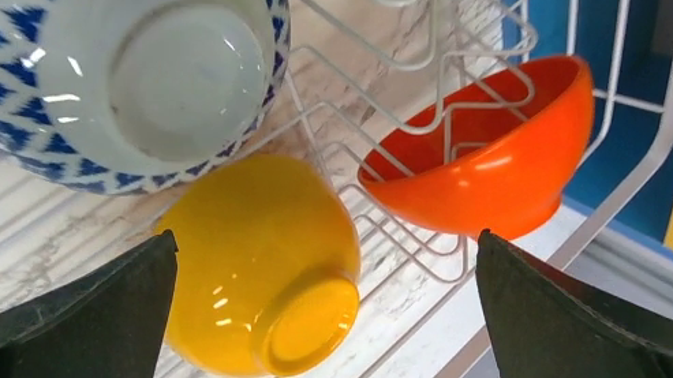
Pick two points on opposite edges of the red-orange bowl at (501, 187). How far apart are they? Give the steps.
Actual size ≈ 9.0 cm
Opposite edges: (397, 215), (593, 112)
Size in the image = √((593 - 397)² + (215 - 112)²) = 221 px
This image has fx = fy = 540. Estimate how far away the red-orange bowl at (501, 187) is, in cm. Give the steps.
Depth = focal length × actual size / size in the image = 540 × 9.0 / 221 = 22.0 cm
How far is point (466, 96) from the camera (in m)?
0.290
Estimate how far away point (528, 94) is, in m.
0.255
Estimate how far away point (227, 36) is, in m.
0.145
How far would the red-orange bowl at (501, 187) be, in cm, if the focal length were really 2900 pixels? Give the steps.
Depth = focal length × actual size / size in the image = 2900 × 9.0 / 221 = 118.1 cm
